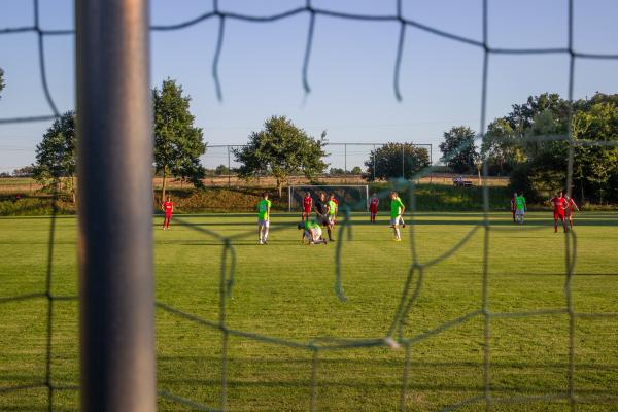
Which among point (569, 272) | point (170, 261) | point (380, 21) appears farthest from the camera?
point (170, 261)

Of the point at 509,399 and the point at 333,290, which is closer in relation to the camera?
the point at 509,399

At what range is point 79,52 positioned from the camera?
4.05 feet

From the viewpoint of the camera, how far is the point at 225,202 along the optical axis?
41656 millimetres

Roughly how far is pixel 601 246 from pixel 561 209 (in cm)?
173

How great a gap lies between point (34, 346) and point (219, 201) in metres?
36.0

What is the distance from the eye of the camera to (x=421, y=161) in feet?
16.7

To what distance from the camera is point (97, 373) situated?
1.23 metres

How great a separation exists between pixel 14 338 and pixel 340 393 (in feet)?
10.5

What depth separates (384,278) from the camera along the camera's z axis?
33.5 feet

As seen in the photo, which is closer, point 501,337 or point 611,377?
point 611,377

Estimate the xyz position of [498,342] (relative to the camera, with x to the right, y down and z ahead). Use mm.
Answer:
(1578, 1139, 5941)

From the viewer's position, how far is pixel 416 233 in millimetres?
20625

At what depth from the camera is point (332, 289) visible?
908 centimetres

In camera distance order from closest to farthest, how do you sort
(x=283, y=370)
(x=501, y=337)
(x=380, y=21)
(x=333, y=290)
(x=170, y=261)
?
(x=380, y=21) < (x=283, y=370) < (x=501, y=337) < (x=333, y=290) < (x=170, y=261)

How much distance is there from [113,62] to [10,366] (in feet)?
15.3

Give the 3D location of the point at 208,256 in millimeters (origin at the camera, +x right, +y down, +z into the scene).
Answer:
(-1940, 985, 13750)

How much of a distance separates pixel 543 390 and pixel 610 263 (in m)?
8.27

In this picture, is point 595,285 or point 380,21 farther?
point 595,285

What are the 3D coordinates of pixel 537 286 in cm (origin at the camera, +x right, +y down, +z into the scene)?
(298, 106, 930)

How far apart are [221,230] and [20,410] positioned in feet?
55.1

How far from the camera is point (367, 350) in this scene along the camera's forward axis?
5656 millimetres

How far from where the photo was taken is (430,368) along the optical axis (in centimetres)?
516
